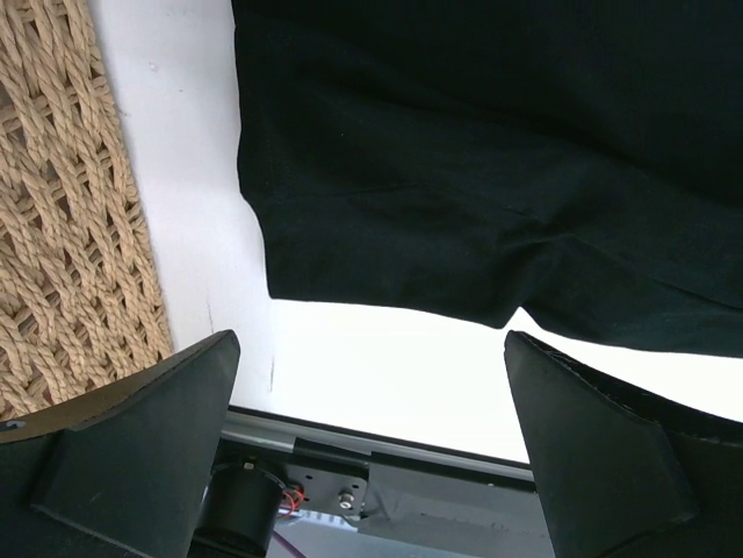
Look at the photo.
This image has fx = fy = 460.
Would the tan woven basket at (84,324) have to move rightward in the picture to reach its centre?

Yes

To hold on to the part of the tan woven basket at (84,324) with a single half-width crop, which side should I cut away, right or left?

Right

